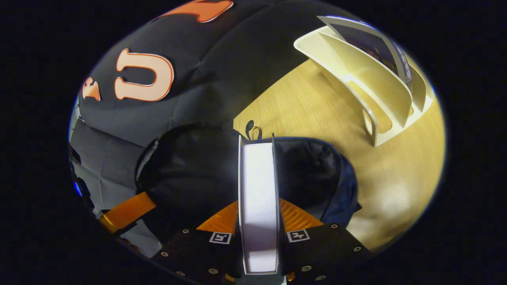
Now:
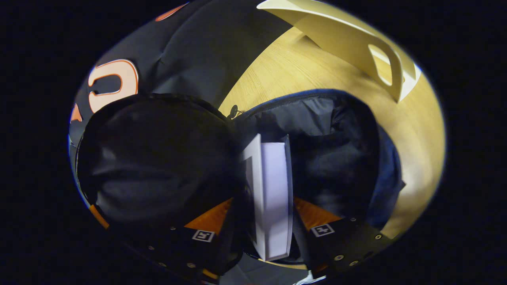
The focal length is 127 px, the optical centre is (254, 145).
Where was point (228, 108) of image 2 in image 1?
[245, 120]
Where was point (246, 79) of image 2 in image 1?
[265, 99]
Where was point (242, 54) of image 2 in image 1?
[267, 76]
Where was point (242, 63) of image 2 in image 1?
[265, 83]
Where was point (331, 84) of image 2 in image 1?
[331, 124]
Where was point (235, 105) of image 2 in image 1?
[252, 120]
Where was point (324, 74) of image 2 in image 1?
[329, 114]
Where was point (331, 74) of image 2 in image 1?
[333, 116]
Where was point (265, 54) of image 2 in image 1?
[287, 80]
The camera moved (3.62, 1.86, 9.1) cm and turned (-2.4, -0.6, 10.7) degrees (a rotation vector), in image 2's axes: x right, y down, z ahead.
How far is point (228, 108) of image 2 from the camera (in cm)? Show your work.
Same point in image 1: (245, 120)
Lens distortion: too large to triangulate
Estimated depth ≈ 45.2 cm
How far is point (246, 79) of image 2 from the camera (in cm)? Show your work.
Same point in image 1: (265, 99)
Lens distortion: too large to triangulate
Estimated depth ≈ 37.6 cm
